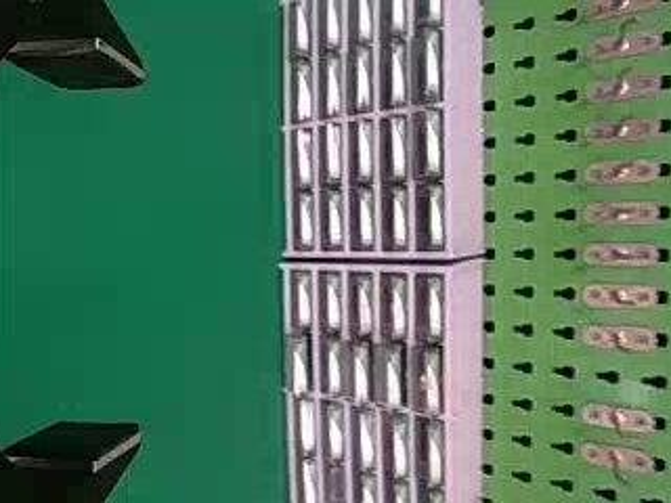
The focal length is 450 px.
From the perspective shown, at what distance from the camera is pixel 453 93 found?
1.604 feet

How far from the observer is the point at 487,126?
0.593 meters

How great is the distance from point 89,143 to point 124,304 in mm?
137

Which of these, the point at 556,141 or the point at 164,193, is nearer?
the point at 164,193

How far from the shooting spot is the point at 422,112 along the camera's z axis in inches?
19.06

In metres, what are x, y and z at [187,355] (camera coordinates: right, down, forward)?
(-0.146, 0.103, 0.458)

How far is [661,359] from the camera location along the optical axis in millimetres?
497

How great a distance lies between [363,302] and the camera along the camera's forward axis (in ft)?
1.702

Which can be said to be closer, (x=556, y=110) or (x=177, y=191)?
(x=177, y=191)

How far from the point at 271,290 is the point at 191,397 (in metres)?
0.159

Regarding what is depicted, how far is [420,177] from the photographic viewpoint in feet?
1.598

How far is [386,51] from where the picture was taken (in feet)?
1.668

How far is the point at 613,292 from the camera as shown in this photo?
20.45 inches

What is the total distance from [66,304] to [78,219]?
6.7 centimetres

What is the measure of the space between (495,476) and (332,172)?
461 millimetres

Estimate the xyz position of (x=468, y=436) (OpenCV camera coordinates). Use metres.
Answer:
(0.167, 0.232, 0.553)

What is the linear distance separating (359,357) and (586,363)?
0.284 m

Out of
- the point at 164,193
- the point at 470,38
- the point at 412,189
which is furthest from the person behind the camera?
the point at 470,38

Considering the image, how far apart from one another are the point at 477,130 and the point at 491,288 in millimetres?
209

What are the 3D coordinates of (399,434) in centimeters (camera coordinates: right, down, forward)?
(7.3, 20.8, 50.6)

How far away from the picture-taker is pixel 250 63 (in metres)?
0.531

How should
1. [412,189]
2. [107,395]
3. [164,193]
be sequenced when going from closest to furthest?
[107,395] → [164,193] → [412,189]
